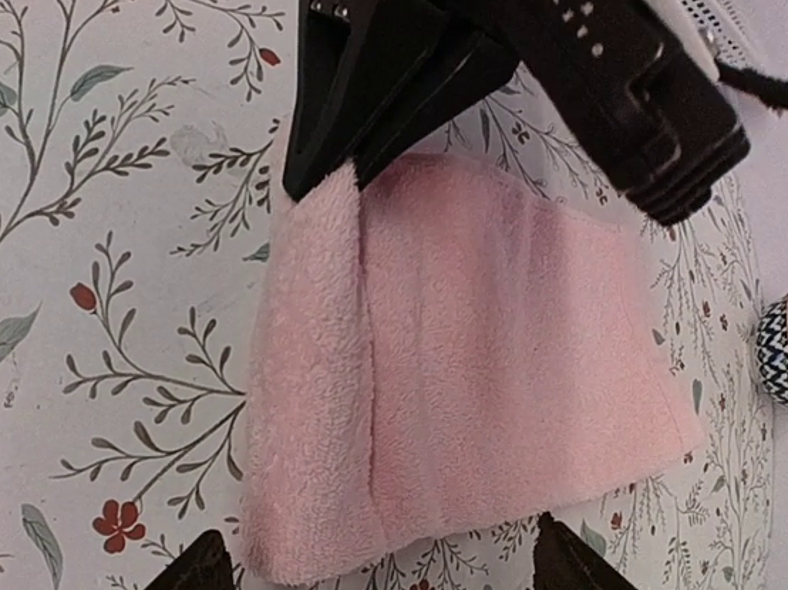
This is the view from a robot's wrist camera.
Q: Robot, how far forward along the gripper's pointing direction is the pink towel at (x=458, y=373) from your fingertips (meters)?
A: About 0.101 meters
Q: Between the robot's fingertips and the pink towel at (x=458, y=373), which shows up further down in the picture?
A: The robot's fingertips
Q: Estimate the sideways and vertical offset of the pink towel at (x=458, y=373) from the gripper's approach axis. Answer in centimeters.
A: Right 3.2 centimeters; down 2.0 centimeters
